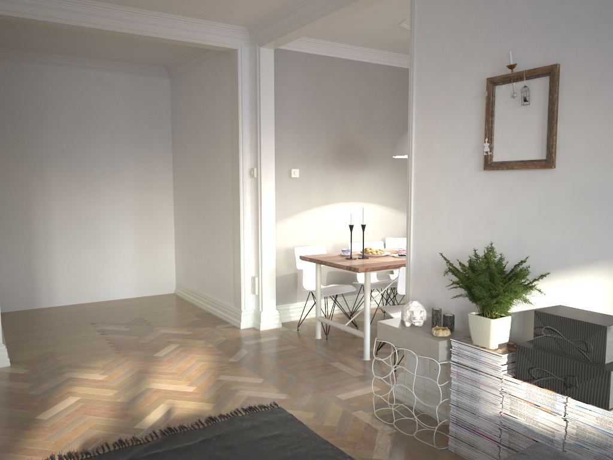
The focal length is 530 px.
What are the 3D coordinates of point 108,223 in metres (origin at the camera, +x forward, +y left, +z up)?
(6.29, 2.34, 0.18)

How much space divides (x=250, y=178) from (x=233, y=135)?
0.44 m

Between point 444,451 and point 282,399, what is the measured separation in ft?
3.62

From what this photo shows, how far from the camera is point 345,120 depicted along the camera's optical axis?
5572mm

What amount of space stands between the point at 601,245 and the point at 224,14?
3.46 m

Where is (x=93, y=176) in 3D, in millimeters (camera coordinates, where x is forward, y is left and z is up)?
(6151, 2473, 711)

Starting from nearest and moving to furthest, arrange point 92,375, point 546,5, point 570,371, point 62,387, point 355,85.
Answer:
point 570,371 < point 546,5 < point 62,387 < point 92,375 < point 355,85

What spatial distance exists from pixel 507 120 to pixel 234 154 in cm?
295

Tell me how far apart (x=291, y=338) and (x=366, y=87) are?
277cm

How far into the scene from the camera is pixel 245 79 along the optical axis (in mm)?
4928

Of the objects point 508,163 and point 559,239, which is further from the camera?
point 508,163

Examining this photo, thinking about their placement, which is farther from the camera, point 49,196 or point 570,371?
point 49,196

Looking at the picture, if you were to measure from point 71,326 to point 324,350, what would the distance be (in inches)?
102

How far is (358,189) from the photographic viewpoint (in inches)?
226

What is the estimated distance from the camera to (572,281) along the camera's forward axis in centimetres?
241

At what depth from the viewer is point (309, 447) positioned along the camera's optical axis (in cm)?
278

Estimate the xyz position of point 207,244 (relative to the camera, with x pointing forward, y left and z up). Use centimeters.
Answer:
(579, 108, -6)

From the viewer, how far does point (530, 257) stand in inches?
102

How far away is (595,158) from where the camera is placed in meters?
2.29

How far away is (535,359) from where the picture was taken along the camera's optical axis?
2.30 metres

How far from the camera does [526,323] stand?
103 inches

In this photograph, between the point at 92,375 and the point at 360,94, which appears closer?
the point at 92,375

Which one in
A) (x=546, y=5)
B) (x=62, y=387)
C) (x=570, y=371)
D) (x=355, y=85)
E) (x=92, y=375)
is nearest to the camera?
(x=570, y=371)
